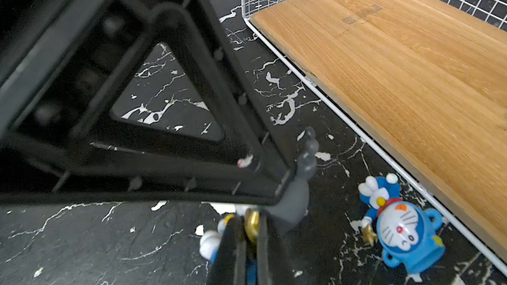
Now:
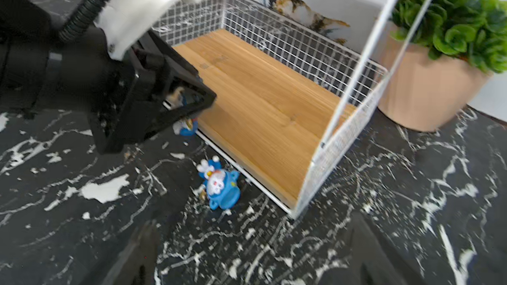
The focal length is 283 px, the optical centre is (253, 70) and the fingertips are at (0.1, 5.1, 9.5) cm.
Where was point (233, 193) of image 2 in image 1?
[436, 255]
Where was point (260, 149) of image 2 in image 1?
[473, 172]
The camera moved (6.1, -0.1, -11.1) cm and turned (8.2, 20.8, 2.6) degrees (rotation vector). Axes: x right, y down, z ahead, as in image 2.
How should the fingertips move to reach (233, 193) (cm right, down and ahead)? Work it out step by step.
In image 1: (436, 255)
Lens distortion: small
Corrected for the turn = (436, 255) rotated by (-8.2, -20.8, -2.6) degrees = (332, 277)
Shift in x = 332 − 233 = 99 px
Pixels from centre = 332 − 253 = 79 px
Depth = (focal length × move right − pixels from centre × move ahead) / shift = (283 × 6.1 − 79 × (-11.1)) / 99 = (1726.3 − (-876.9)) / 99 = 2603.2 / 99 = 26.3 cm
Right of the camera ≈ -1.8 cm
Down from the camera ≈ 10.7 cm
From the fingertips = (right, down, depth) − fingertips = (-1.8, 10.7, 26.3) − (0.1, 5.1, 9.5) = (-1.9, 5.6, 16.8) cm
Between the fingers? no
